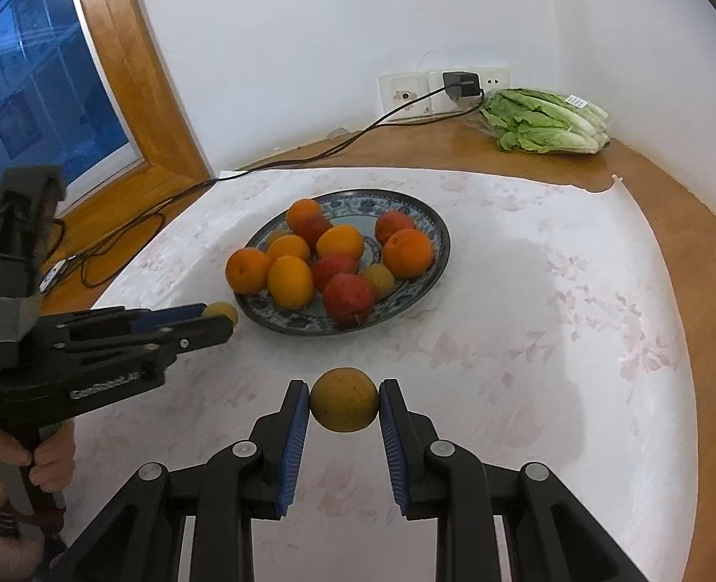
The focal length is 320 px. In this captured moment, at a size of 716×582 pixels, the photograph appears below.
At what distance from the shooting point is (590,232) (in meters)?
0.235

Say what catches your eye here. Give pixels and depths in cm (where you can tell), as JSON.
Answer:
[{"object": "larger brownish-yellow round fruit", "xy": [345, 400], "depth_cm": 10.8}, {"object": "window", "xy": [11, 96]}, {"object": "cable", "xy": [155, 209]}, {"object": "black charger", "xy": [460, 83], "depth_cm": 41.6}, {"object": "blue-patterned plate", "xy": [429, 219], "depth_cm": 25.8}]

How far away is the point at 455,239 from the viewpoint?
25.8 centimetres

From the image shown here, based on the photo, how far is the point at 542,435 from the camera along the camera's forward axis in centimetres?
13.8

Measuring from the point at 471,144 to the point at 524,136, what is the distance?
82 millimetres

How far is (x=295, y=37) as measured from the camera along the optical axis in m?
0.384

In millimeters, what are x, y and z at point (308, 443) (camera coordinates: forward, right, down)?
(163, -28, 86)

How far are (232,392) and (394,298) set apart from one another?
128mm

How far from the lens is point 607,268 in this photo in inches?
8.02

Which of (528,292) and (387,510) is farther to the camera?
(528,292)

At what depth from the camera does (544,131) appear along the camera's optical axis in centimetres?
34.9

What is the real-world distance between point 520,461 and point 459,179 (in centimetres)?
29.7

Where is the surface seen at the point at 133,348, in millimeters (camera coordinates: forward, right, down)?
(117, -103, 25)

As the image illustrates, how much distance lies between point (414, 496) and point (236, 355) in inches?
7.14

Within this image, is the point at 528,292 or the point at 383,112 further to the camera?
the point at 383,112

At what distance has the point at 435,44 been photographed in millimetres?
428

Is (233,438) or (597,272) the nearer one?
(233,438)

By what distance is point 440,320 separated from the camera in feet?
0.673
